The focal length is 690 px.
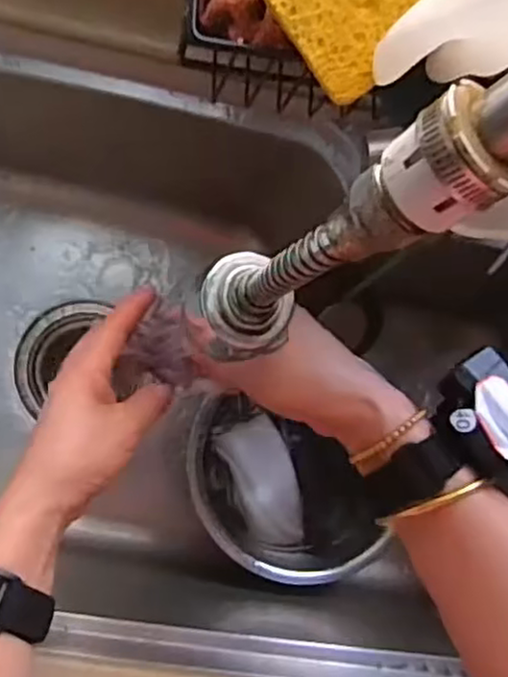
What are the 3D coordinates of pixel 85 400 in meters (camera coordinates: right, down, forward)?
(-0.094, 0.036, 0.369)

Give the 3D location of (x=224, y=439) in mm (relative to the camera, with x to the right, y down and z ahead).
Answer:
(-32, 102, 668)

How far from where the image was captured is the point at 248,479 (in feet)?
2.210

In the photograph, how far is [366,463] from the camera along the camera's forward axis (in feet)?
1.234

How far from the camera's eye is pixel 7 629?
1.008 ft

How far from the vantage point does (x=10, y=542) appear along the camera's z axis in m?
0.325

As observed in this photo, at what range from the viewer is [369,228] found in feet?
0.679

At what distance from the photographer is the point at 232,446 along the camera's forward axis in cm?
66.9

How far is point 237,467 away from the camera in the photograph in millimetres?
671

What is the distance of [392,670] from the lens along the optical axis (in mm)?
512

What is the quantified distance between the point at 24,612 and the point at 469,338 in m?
0.544

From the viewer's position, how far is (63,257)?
2.296 ft

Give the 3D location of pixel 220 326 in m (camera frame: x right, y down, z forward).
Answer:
(-0.017, -0.004, 0.310)
